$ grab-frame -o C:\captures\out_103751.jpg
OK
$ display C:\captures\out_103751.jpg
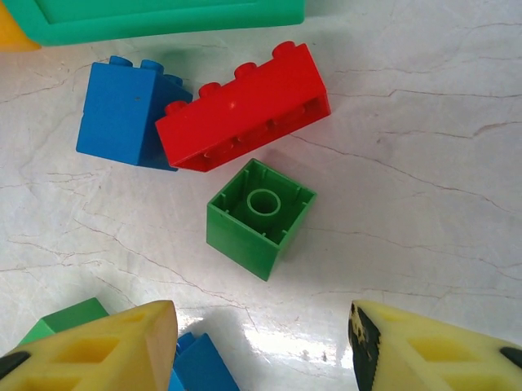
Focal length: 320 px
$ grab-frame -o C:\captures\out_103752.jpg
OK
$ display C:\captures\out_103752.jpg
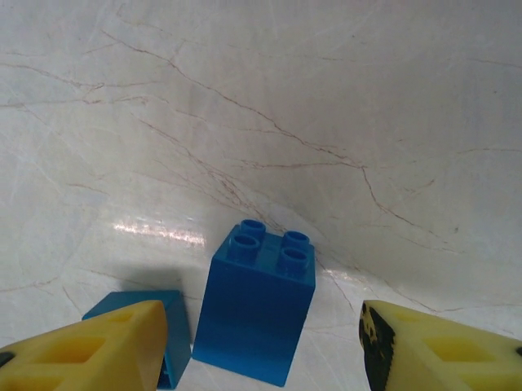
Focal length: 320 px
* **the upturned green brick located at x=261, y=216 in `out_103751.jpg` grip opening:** 0.032 m.
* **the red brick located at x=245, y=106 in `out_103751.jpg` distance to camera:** 0.113 m.
